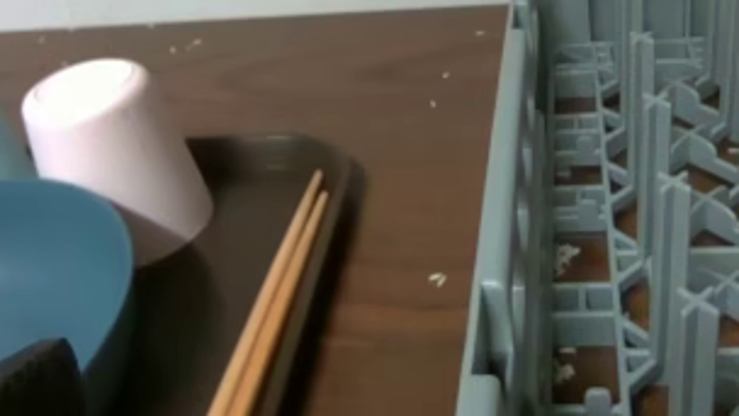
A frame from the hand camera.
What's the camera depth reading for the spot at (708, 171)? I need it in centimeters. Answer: 38.0
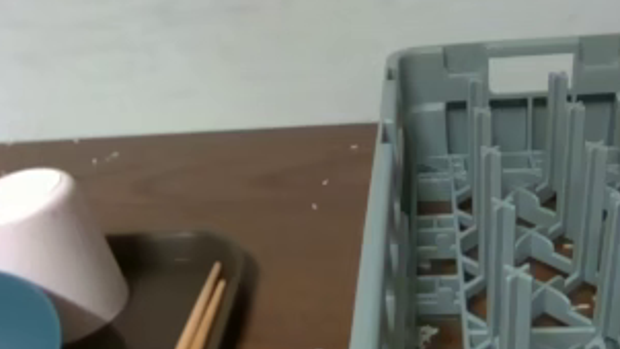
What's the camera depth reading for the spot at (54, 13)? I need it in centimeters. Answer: 62.5
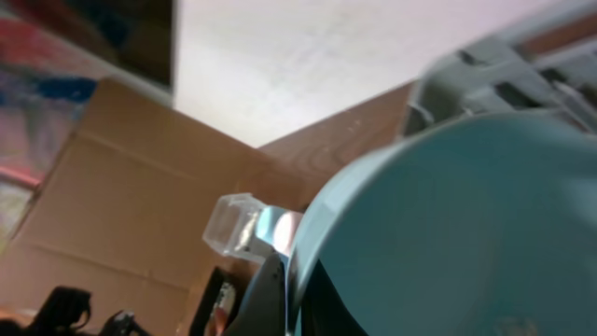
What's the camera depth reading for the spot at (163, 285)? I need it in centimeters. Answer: 110.6
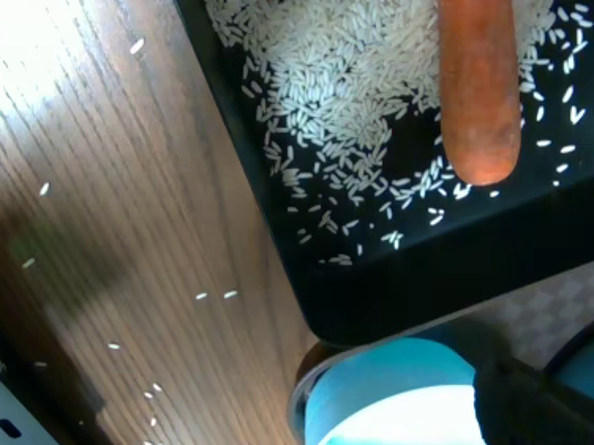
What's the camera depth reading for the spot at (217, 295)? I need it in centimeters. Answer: 25.6
